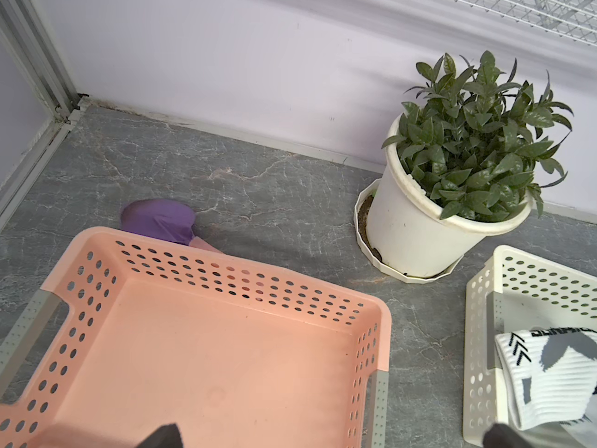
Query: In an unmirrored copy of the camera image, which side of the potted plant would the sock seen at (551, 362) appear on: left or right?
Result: right
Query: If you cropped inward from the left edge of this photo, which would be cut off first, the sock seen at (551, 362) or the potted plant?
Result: the potted plant
